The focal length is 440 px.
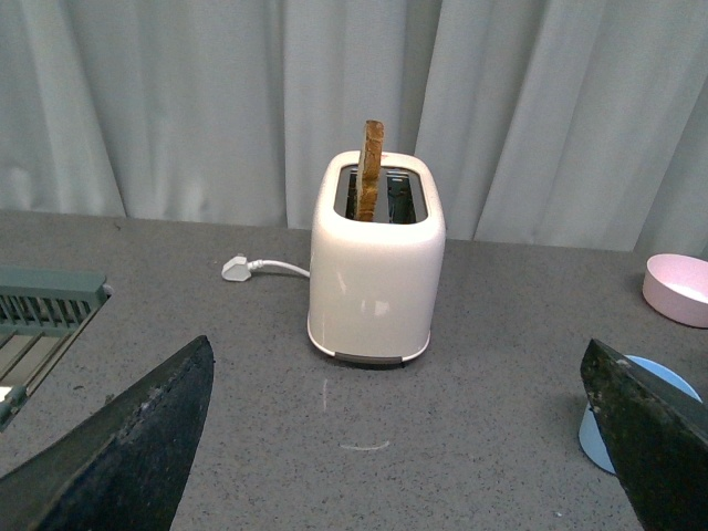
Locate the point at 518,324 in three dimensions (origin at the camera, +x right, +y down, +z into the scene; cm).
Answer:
(20.8, 6.7, 55.7)

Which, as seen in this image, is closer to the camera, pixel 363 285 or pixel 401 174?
pixel 363 285

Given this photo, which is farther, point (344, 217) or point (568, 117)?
point (568, 117)

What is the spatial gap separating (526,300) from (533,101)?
0.269 meters

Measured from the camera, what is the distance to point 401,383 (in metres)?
0.465

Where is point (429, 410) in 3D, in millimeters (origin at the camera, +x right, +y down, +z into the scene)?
(76, 138, 437)

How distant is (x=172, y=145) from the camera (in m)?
0.683

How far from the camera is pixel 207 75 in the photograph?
0.608 metres

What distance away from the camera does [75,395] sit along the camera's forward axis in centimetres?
43.1

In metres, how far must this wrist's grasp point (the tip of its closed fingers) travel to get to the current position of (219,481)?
0.330

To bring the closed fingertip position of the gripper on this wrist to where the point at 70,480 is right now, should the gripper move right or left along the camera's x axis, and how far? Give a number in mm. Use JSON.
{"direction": "left", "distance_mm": 49}

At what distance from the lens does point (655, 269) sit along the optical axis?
0.632 meters

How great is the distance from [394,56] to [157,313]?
1.478ft

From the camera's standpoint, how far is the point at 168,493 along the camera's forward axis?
82 mm

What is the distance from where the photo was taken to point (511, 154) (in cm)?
63.5

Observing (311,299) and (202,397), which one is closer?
(202,397)

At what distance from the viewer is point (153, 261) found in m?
0.635

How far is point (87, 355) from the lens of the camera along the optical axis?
47.5 centimetres

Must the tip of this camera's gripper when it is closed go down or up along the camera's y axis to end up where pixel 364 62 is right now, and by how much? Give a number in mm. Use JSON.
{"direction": "up", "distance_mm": 299}

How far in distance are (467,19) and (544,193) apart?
27.5 cm

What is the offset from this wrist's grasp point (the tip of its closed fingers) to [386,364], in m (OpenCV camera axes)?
(0.026, 0.083, 0.385)

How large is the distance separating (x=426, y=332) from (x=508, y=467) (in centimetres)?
15.1

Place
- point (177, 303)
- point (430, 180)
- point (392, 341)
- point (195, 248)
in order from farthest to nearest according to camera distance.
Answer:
point (195, 248) > point (177, 303) > point (430, 180) > point (392, 341)

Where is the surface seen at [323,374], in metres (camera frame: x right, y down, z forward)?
(-0.032, 0.109, 0.470)

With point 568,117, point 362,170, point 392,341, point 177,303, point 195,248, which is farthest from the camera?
point 195,248

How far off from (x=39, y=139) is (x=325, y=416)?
0.630 metres

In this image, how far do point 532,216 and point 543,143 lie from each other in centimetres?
11.9
